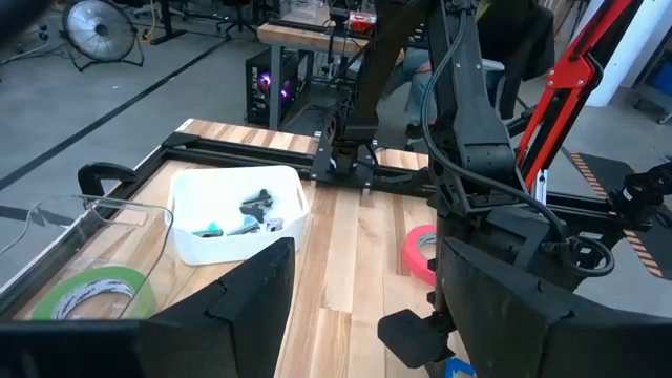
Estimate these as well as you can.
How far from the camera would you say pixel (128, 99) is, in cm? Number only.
277.5

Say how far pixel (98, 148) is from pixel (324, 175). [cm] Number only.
212.5

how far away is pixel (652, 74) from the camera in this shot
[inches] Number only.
162.9

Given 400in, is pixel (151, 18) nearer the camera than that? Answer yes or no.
yes

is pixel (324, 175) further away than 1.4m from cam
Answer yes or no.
no

